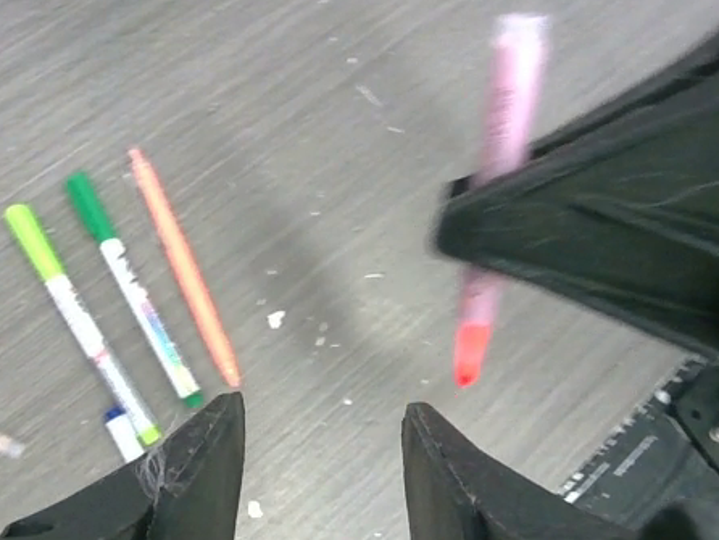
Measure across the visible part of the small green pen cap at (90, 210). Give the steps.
Real size ≈ 3.9 cm
Edge pixels: (73, 175), (105, 239)
Apparent size = √((105 − 73)² + (239 − 175)²) = 72 px
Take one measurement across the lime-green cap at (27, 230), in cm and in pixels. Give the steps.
Real size ≈ 4.3 cm
Edge pixels: (12, 205), (55, 276)
Apparent size = √((55 − 12)² + (276 − 205)²) = 83 px
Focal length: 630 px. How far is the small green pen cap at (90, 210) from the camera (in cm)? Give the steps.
Distance from the camera = focal length × real size ÷ apparent size = 630 × 3.9 ÷ 72 = 34.1 cm
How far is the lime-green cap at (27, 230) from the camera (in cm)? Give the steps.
Distance from the camera = focal length × real size ÷ apparent size = 630 × 4.3 ÷ 83 = 32.6 cm
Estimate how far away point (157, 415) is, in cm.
34.0
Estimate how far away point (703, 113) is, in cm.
12.8
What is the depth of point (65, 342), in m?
0.334
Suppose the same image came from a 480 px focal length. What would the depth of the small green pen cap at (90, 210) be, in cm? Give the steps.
Distance from the camera = focal length × real size ÷ apparent size = 480 × 3.9 ÷ 72 = 26.0 cm
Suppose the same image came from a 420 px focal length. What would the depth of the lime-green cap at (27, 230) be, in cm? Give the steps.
Distance from the camera = focal length × real size ÷ apparent size = 420 × 4.3 ÷ 83 = 21.8 cm
